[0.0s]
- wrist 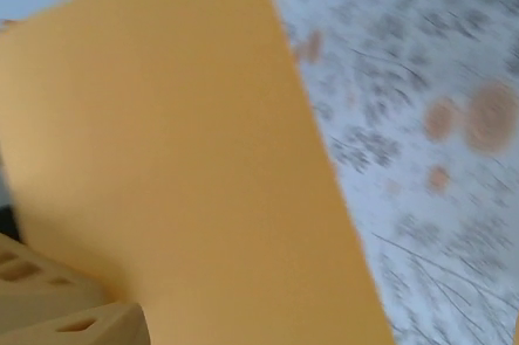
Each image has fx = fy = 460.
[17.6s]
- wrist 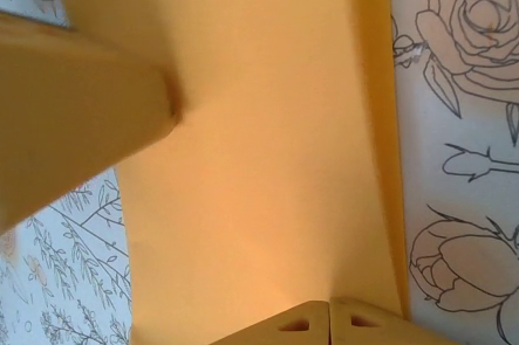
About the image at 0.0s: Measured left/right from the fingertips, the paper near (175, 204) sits 47 mm left.
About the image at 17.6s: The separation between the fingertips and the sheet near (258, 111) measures 45 mm.
